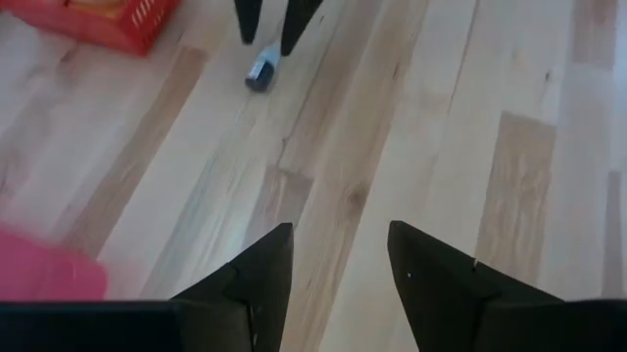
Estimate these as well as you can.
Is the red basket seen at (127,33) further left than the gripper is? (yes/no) yes
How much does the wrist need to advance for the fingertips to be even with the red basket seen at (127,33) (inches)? 7.4in more.
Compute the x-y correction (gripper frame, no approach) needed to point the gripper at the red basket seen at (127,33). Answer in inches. Move 6.6in left and 3.1in up.
